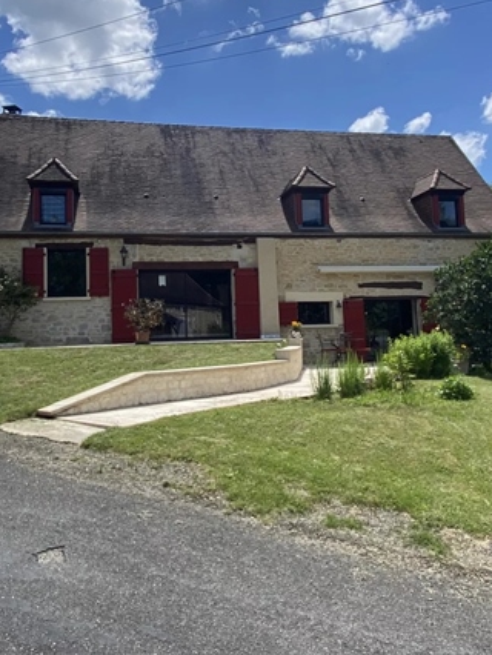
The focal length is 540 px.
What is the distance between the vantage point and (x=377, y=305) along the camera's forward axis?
18683mm

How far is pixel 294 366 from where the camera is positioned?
12979 mm

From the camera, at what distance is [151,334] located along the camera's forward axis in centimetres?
1643

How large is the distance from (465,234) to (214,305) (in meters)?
8.76

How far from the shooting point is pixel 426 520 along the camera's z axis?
4.56 metres

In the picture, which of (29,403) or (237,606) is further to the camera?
(29,403)

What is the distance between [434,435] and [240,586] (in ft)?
13.6

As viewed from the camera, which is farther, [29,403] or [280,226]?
[280,226]

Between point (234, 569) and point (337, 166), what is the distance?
61.3 ft

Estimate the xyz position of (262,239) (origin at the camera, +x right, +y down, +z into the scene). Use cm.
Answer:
(50, -285, 1710)

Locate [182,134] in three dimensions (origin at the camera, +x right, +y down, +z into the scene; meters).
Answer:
(-2.43, -7.35, 19.94)

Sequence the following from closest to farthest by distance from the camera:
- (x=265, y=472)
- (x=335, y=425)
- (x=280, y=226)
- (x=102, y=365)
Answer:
1. (x=265, y=472)
2. (x=335, y=425)
3. (x=102, y=365)
4. (x=280, y=226)

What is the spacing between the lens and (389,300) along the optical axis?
18.7 m

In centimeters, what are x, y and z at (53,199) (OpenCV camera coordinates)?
(-594, -396, 1611)

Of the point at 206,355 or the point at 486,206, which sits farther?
the point at 486,206

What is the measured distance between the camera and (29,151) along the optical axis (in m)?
17.8

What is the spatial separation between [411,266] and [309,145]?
6.60m

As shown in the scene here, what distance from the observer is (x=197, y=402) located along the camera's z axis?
924cm

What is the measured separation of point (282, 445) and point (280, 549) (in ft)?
7.68

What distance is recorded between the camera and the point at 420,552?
406 centimetres

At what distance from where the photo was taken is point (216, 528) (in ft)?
14.0

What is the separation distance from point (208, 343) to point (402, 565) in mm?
10719

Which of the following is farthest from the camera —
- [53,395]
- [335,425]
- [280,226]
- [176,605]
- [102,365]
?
[280,226]
